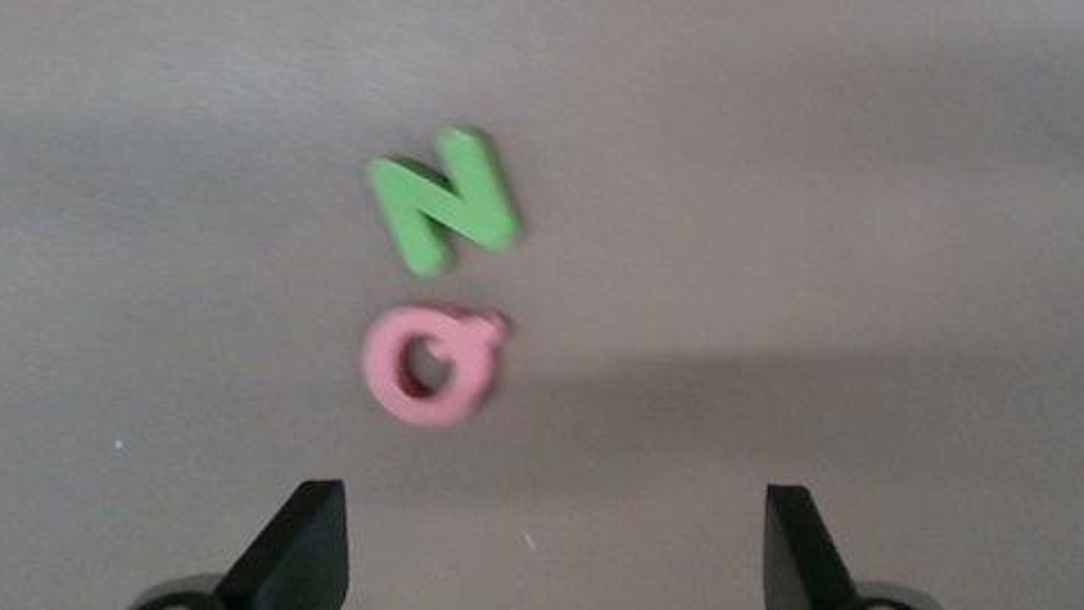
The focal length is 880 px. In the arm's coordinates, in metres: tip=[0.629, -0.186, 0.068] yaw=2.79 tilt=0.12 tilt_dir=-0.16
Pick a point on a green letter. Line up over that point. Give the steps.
Green letter: at (468, 199)
Spot straight below the gripper: (603, 415)
Error right in the picture ≈ -0.032 m
Error up in the picture ≈ 0.060 m
Picture right, in the arm's axes = (cos(yaw), sin(yaw)) = (cos(2.79), sin(2.79)) = (-0.939, 0.344)
Picture up, in the arm's axes = (-sin(yaw), cos(yaw)) = (-0.344, -0.939)
Move = error right × picture right + error up × picture up = -0.032 × (-0.939, 0.344) + 0.060 × (-0.344, -0.939) = (0.009, -0.067) m
Target = tip + move = (0.629, -0.186) + (0.009, -0.067) = (0.638, -0.253) m
Distance to move = √(0.009² + (-0.067)²) = 0.068 m
Lined up to begin with (within 0.02 m)? 0.068 ≥ 0.02, so no
